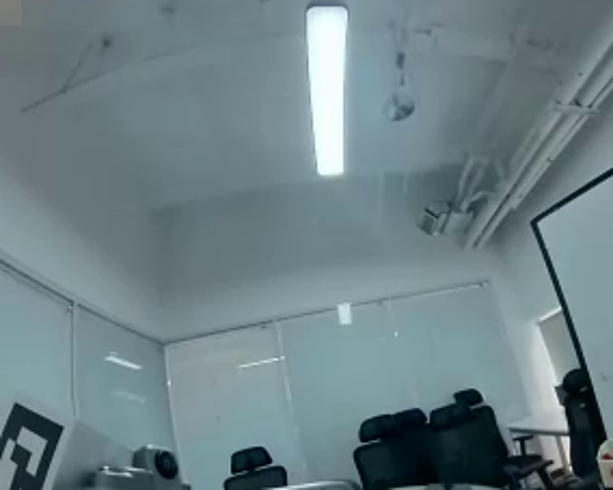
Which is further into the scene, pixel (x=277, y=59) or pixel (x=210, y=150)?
pixel (x=210, y=150)
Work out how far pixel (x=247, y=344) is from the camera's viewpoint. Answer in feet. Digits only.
10.8
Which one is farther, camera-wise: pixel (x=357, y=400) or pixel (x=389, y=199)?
pixel (x=389, y=199)
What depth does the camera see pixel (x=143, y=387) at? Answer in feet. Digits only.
9.8
